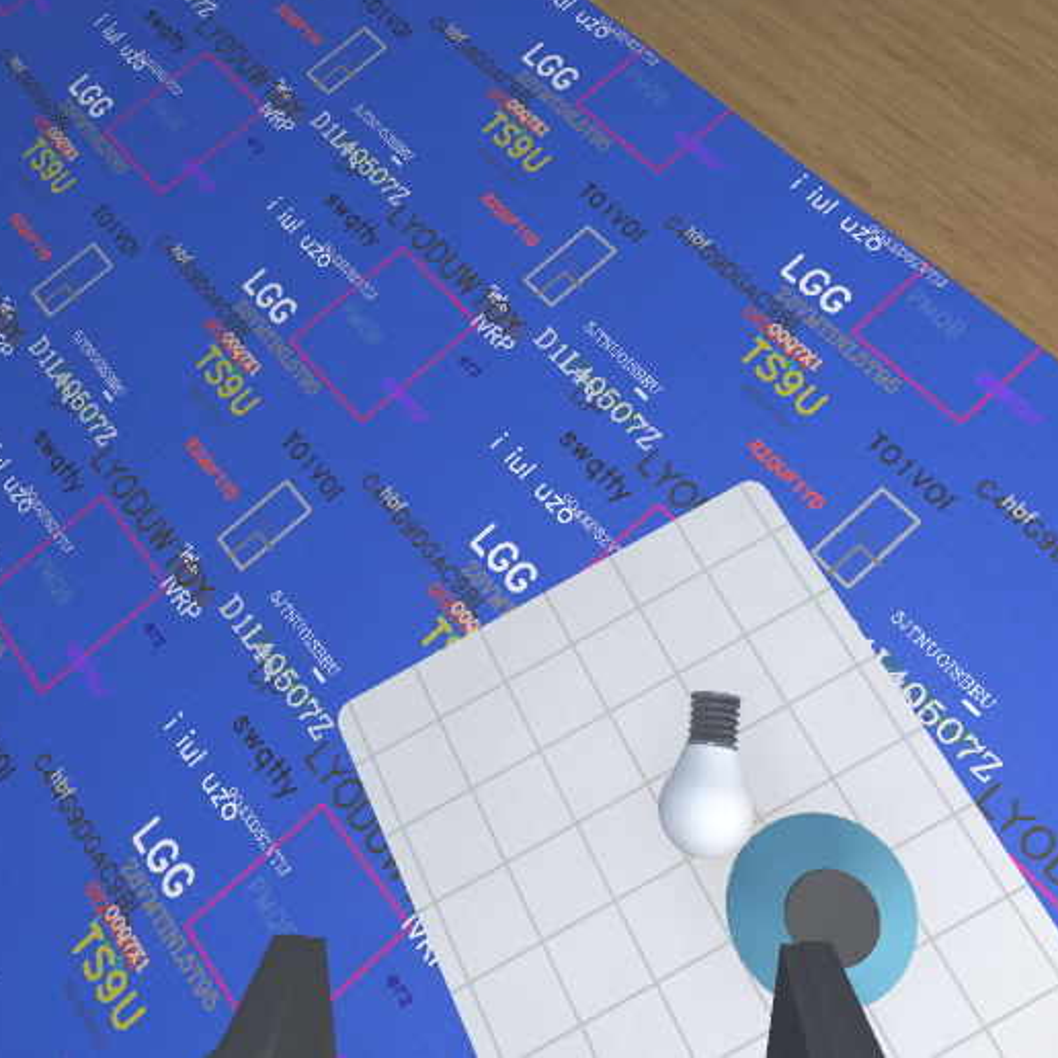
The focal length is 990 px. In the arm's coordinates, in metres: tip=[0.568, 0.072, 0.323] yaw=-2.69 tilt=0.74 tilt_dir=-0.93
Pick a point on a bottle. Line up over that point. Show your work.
Bottle: pixel (823, 901)
Going straight down, the gripper lands at: (687, 891)
Gap right in the image ~ 0.052 m
Gap up in the image ~ 0.004 m
Image right, in the arm's axes = (cos(yaw), sin(yaw)) = (cos(-2.69), sin(-2.69)) = (-0.900, -0.436)
Image up, in the arm's axes = (-sin(yaw), cos(yaw)) = (0.436, -0.900)
Move = gap right * image right + gap up * image up = 0.052 * (-0.900, -0.436) + 0.004 * (0.436, -0.900) = (-0.045, -0.026) m
Target = tip + move = (0.568, 0.072) + (-0.045, -0.026) = (0.523, 0.046) m
Distance to move = sqrt((-0.045)**2 + (-0.026)**2) = 0.052 m
Lined up before moving (within 0.02 m)? 0.052 >= 0.02, so no
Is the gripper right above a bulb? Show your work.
Bulb: pixel (708, 784)
Going straight down, the gripper lands at: (687, 891)
Gap right in the image ~ 0.013 m
Gap up in the image ~ 0.049 m
Image right, in the arm's axes = (cos(yaw), sin(yaw)) = (cos(-2.69), sin(-2.69)) = (-0.900, -0.436)
Image up, in the arm's axes = (-sin(yaw), cos(yaw)) = (0.436, -0.900)
Move = gap right * image right + gap up * image up = 0.013 * (-0.900, -0.436) + 0.049 * (0.436, -0.900) = (0.010, -0.050) m
Target = tip + move = (0.568, 0.072) + (0.010, -0.050) = (0.578, 0.022) m
Distance to move = sqrt(0.010**2 + (-0.050)**2) = 0.051 m
Lined up (within 0.02 m)? 0.051 >= 0.02, so no
